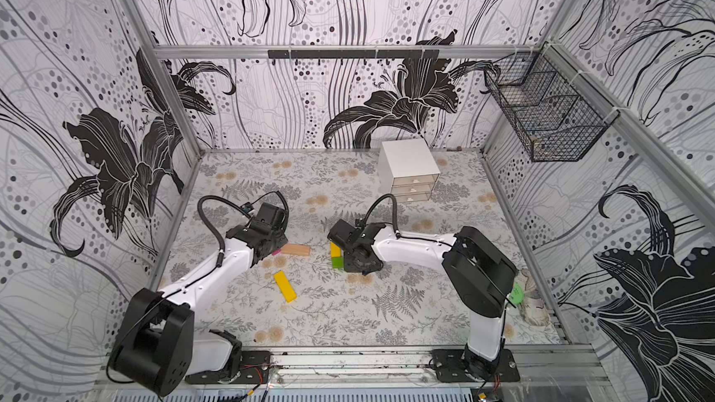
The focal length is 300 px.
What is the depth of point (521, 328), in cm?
80.8
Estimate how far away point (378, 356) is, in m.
0.772
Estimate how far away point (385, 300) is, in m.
0.859
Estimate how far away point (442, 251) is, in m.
0.522
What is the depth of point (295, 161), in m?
1.204
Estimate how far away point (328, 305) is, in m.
0.852
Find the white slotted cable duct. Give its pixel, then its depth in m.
(424, 397), 0.715 m
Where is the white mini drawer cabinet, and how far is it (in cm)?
(409, 173), 98.0 cm
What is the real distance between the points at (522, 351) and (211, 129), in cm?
121.8
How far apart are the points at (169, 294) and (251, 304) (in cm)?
44.9
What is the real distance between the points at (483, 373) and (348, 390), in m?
0.306
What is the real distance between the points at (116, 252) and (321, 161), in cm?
72.0
